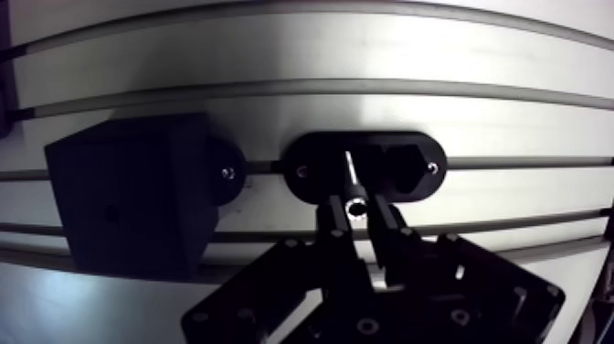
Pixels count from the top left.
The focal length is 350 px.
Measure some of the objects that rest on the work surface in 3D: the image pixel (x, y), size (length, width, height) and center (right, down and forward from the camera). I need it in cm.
black plastic box: [133, 197]; [7.7, 7.6, 7.0]; [-9.4, 0.8, 18.6] cm

